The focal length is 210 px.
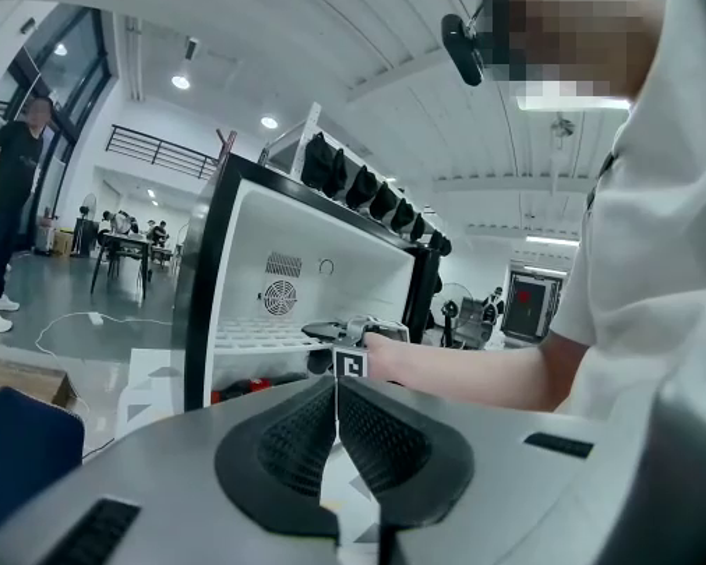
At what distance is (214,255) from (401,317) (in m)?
0.374

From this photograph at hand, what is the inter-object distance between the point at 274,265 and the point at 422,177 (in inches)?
119.90

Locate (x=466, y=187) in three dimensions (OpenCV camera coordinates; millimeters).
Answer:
(1615, -1322, 2663)

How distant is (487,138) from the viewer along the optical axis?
1771mm

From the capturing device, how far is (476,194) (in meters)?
2.845

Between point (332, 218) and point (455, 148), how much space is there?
2.642 m

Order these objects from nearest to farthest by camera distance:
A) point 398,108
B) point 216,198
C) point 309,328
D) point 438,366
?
point 216,198
point 438,366
point 309,328
point 398,108

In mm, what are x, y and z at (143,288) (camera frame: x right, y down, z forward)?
(-2680, 81, 1971)

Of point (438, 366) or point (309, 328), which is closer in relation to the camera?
point (438, 366)

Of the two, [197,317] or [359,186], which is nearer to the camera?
[197,317]

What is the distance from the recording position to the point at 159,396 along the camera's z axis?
1.121ft

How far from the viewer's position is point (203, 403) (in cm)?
18.1

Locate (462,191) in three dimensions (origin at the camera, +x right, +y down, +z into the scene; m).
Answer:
(1.595, -1.297, 2.759)

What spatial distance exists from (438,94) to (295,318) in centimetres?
212.7

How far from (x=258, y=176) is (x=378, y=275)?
1.141 feet

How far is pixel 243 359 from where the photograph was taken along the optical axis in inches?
16.16

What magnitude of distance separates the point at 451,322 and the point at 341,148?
1.978 meters

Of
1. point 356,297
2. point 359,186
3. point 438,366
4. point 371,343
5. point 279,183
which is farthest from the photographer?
point 359,186

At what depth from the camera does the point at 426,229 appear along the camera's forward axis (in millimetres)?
1959

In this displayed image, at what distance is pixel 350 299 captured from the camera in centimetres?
53.5

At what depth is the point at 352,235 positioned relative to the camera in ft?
1.066

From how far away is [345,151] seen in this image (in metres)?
1.031

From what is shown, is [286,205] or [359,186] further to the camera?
[359,186]
